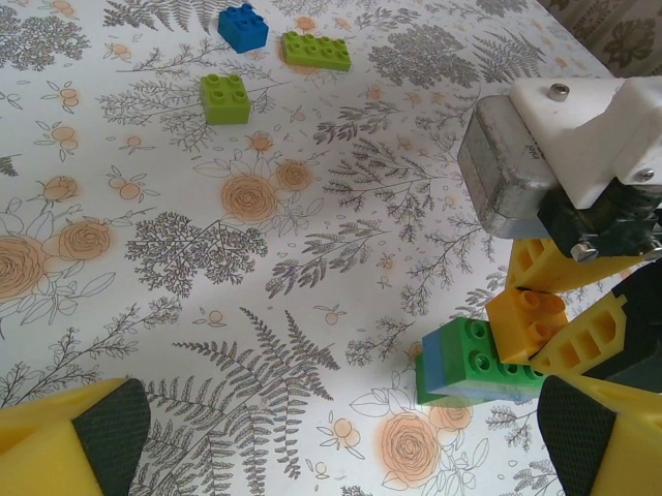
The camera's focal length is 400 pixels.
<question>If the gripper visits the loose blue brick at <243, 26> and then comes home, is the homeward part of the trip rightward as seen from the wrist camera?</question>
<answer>yes</answer>
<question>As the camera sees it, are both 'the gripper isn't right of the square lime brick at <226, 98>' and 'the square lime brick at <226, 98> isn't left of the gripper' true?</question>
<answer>no</answer>
